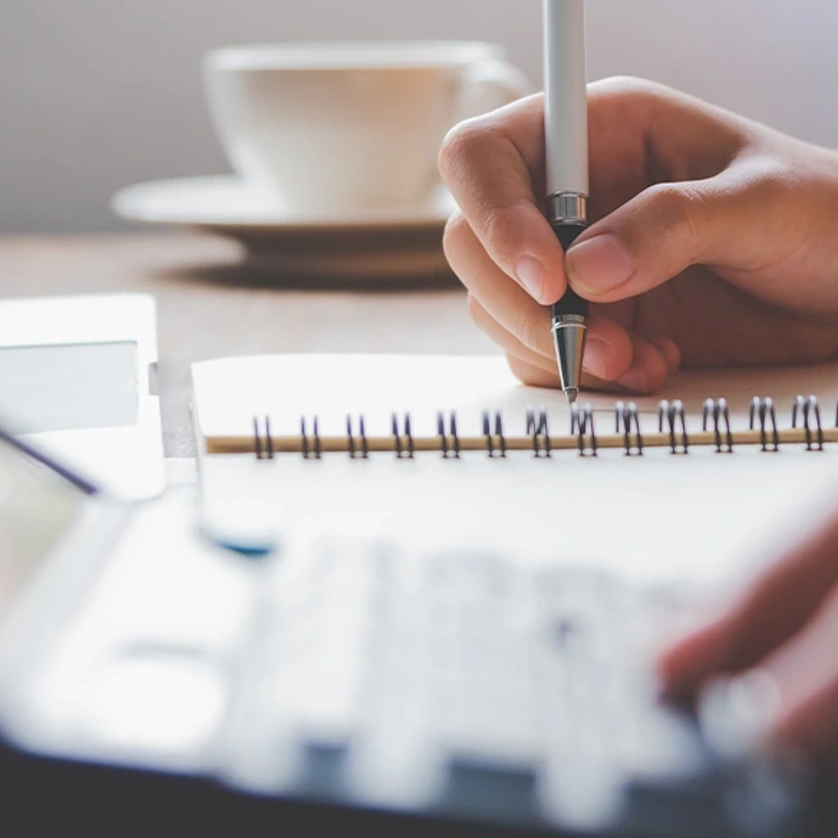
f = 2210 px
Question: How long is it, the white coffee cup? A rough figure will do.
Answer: Approximately 10 cm.

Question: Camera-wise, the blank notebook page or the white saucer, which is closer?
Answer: The blank notebook page.

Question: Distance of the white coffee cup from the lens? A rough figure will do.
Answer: Approximately 74 cm.

